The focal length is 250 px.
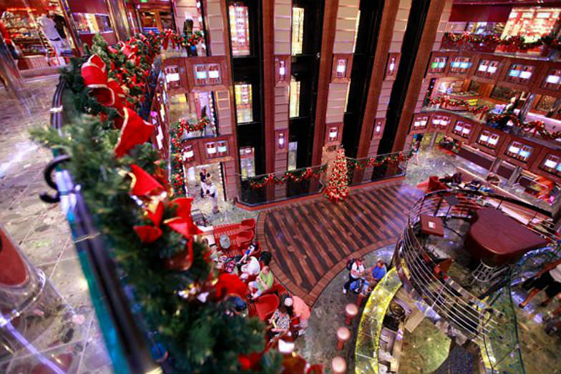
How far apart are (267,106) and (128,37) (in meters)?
5.57

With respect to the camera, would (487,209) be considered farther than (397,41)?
No

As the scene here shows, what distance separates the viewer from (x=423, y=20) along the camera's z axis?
1101 centimetres

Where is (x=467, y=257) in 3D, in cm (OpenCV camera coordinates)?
(585, 221, 769)

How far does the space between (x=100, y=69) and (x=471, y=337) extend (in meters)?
8.52

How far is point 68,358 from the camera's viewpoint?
312cm

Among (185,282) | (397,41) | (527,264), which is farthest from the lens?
(397,41)

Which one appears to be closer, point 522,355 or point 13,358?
point 13,358

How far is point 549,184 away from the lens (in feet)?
43.8

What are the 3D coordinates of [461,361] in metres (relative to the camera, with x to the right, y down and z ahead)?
(5.40, 5.22, 7.36)

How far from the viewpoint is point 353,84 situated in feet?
40.3

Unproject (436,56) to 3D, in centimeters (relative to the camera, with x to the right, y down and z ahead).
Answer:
(766, -644, 1210)

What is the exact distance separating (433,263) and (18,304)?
25.0ft

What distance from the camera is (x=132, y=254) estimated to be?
5.08ft

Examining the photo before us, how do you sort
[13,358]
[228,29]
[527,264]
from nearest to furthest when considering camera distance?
[13,358] → [527,264] → [228,29]

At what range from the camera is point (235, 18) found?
30.5 ft

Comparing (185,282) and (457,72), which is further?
(457,72)

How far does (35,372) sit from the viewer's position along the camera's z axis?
2939 mm

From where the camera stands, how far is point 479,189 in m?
12.6

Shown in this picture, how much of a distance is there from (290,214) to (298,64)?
672 centimetres

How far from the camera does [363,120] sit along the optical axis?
41.3 ft

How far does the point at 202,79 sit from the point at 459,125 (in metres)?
14.7

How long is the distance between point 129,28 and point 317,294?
518 inches
